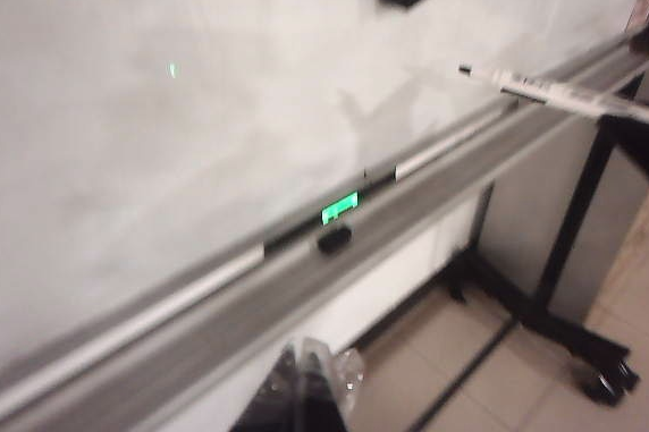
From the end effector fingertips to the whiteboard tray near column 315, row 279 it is 14 in.
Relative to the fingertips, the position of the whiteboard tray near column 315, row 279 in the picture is higher.
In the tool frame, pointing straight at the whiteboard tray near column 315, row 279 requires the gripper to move down.
